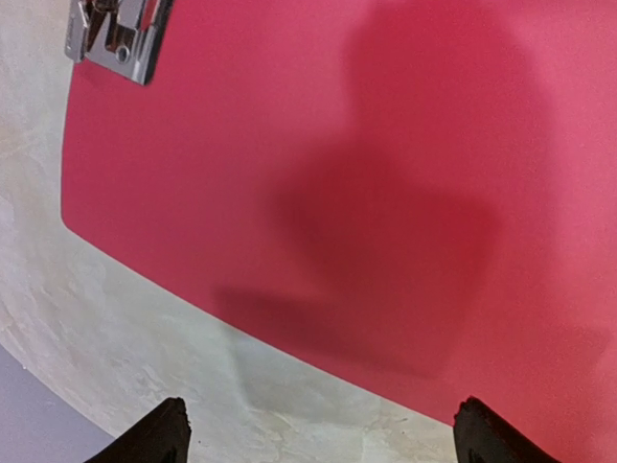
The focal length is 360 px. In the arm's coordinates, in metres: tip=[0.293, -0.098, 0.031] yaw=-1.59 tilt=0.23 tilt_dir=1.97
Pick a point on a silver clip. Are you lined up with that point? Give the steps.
Silver clip: pixel (115, 28)
Spot straight below the gripper: (339, 353)
Gap right in the picture ≈ -0.063 m
Gap up in the picture ≈ 0.104 m
Picture right, in the arm's axes = (cos(yaw), sin(yaw)) = (cos(-1.59), sin(-1.59)) = (-0.019, -1.000)
Picture up, in the arm's axes = (-sin(yaw), cos(yaw)) = (1.000, -0.019)
Move = gap right · picture right + gap up · picture up = -0.063 · (-0.019, -1.000) + 0.104 · (1.000, -0.019) = (0.105, 0.061) m
Target = tip + move = (0.293, -0.098) + (0.105, 0.061) = (0.398, -0.037) m
Distance to move = √(0.105² + 0.061²) = 0.121 m
Lined up (within 0.02 m)? 0.121 ≥ 0.02, so no
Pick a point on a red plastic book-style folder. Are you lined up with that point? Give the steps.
Red plastic book-style folder: pixel (398, 185)
Spot straight below the gripper: (339, 353)
Gap right in the picture ≈ 0.013 m
Gap up in the picture ≈ 0.061 m
Picture right, in the arm's axes = (cos(yaw), sin(yaw)) = (cos(-1.59), sin(-1.59)) = (-0.019, -1.000)
Picture up, in the arm's axes = (-sin(yaw), cos(yaw)) = (1.000, -0.019)
Move = gap right · picture right + gap up · picture up = 0.013 · (-0.019, -1.000) + 0.061 · (1.000, -0.019) = (0.061, -0.014) m
Target = tip + move = (0.293, -0.098) + (0.061, -0.014) = (0.354, -0.112) m
Distance to move = √(0.061² + (-0.014)²) = 0.063 m
Lined up (within 0.02 m)? 0.063 ≥ 0.02, so no
